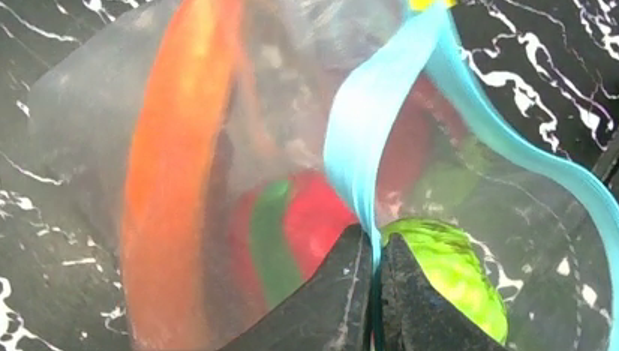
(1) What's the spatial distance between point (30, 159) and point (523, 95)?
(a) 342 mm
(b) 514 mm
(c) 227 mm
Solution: a
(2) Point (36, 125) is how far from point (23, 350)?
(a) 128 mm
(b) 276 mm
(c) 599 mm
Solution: a
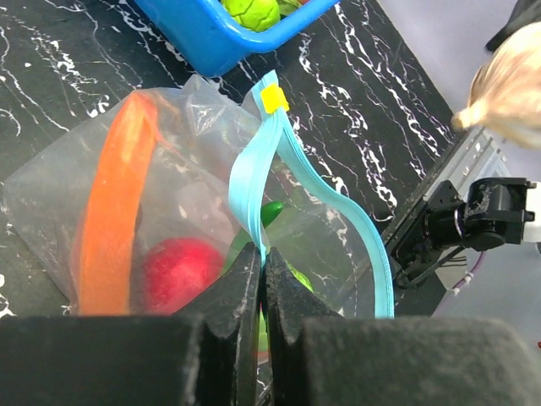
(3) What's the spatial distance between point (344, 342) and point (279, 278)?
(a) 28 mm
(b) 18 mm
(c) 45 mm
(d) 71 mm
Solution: d
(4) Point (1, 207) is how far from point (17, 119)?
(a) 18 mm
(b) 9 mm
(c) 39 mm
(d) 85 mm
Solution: d
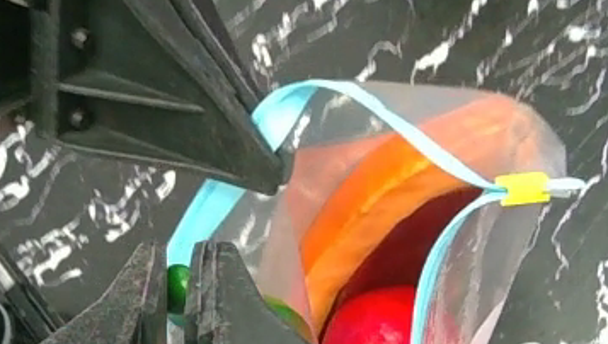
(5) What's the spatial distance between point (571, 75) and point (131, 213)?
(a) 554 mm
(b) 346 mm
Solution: b
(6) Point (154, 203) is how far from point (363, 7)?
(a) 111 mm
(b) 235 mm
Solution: b
